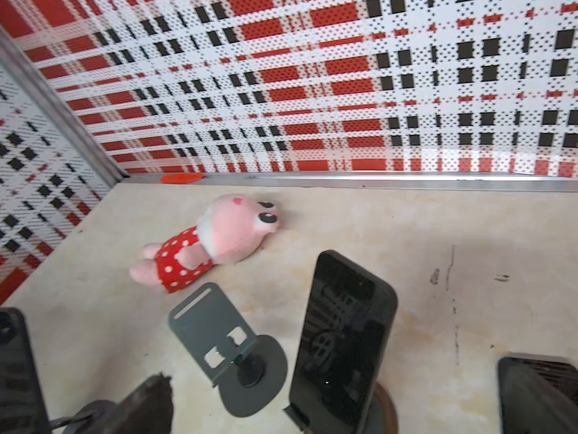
1. whats the distance gripper tips -> the phone located at (351, 306)
(Unit: cm) Reply in plain English.
Something like 15.6 centimeters.
2. whats the distance gripper tips -> the pink plush toy located at (236, 223)
(Unit: cm) Reply in plain English.
Something like 41.0 centimeters.
3. whats the distance gripper tips -> the stand located at (218, 355)
(Unit: cm) Reply in plain English.
Something like 30.7 centimeters.
